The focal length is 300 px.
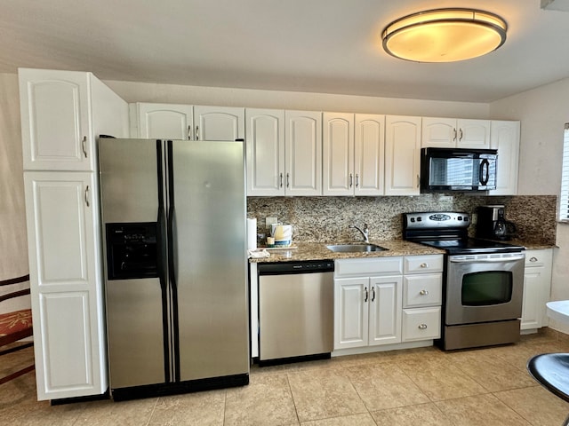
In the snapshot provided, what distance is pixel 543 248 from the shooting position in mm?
2857

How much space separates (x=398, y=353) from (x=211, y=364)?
167cm

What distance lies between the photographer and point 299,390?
2176mm

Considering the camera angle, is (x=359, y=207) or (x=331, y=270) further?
(x=359, y=207)

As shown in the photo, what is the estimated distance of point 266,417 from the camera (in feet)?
6.28

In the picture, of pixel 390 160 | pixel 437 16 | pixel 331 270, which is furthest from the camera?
pixel 390 160

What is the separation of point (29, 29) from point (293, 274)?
2.41 m

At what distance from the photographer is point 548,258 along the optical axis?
2.89 metres

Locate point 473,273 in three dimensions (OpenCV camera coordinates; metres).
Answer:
(1.71, 0.55, 2.69)

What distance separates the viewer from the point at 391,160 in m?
2.94

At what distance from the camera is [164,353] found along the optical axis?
82.4 inches

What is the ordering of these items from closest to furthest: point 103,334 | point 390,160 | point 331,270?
1. point 103,334
2. point 331,270
3. point 390,160

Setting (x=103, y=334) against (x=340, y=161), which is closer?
(x=103, y=334)

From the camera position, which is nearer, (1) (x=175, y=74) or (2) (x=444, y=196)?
(1) (x=175, y=74)

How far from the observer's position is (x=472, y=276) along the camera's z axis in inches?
106

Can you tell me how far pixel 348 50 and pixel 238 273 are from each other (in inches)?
70.4

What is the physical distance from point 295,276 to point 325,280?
26 centimetres

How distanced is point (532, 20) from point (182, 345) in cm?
302

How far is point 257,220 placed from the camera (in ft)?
10.0

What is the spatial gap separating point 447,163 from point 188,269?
2.60 meters

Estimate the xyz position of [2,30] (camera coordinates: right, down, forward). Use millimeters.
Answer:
(-1774, -1148, 1866)

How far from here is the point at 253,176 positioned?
2.71 metres

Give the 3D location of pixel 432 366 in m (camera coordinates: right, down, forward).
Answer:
(1.24, 1.29, 2.49)
